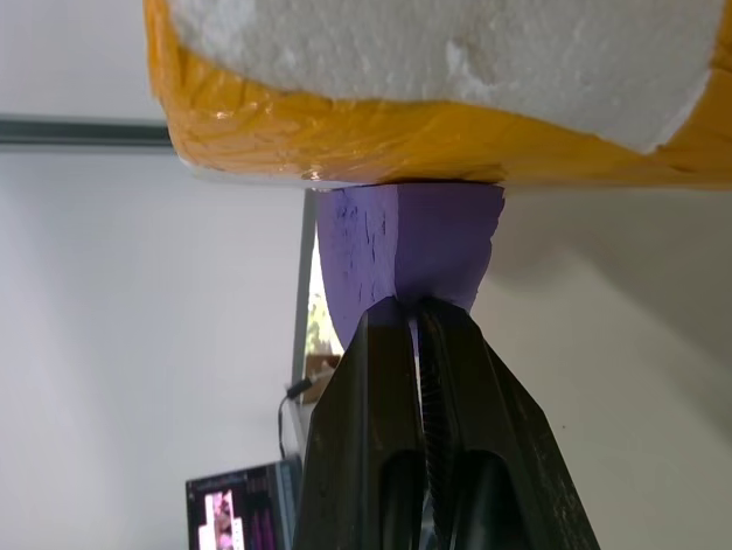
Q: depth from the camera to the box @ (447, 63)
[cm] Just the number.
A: 5.2
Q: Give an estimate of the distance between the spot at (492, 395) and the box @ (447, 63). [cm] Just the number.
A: 4.5
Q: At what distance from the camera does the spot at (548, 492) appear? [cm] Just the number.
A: 5.9
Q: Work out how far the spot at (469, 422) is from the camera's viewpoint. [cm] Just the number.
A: 6.4
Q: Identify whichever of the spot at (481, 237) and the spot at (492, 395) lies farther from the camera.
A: spot at (481, 237)
